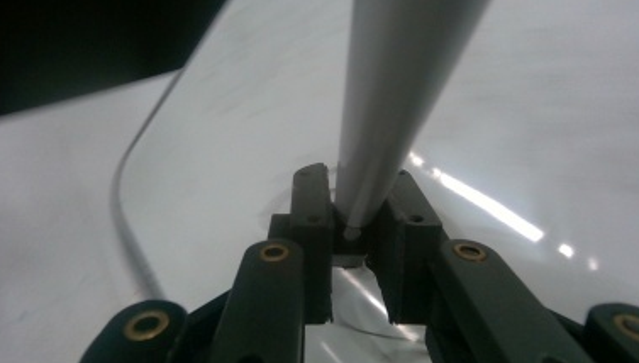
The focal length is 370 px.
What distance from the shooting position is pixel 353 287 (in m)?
0.098

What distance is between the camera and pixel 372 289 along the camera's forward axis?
101mm

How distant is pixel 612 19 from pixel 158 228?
7.69 inches

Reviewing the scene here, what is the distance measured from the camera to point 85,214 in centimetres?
25.2

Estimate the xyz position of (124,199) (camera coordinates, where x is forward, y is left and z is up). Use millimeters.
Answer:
(212, 113, -10)

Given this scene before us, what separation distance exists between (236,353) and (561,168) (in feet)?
0.306

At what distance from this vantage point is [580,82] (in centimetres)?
10.1

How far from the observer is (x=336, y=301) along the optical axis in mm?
101

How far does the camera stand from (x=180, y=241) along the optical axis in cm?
17.3

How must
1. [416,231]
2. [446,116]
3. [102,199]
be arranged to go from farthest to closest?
[102,199] → [446,116] → [416,231]

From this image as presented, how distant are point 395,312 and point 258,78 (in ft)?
0.437

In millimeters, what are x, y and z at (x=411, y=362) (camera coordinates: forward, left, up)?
(96, -24, -47)

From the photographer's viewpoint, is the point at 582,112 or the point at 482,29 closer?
the point at 582,112

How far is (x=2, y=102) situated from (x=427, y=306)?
1.529 ft

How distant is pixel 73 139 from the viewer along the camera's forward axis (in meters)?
0.322

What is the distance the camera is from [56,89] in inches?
15.37

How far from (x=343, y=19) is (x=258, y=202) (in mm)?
87

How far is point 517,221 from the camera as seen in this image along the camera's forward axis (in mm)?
100

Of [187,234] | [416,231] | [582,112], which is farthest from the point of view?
[187,234]

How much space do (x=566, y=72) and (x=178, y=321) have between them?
116 mm

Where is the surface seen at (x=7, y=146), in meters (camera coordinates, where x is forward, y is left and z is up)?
(0.315, 0.271, 0.030)

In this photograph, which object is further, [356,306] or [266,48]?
[266,48]
